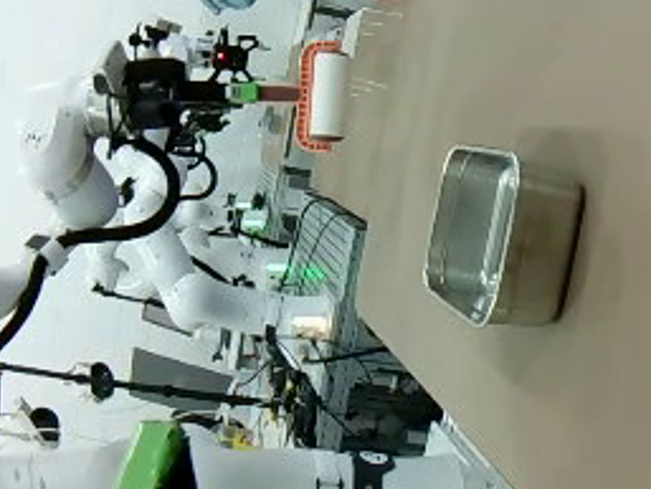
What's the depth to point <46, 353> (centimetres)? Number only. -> 427.3
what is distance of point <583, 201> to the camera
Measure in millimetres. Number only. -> 630
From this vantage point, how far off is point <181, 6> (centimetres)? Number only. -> 436.0
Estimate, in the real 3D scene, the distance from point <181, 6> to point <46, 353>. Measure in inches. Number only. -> 70.1
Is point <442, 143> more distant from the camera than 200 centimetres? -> no
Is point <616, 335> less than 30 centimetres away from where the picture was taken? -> no
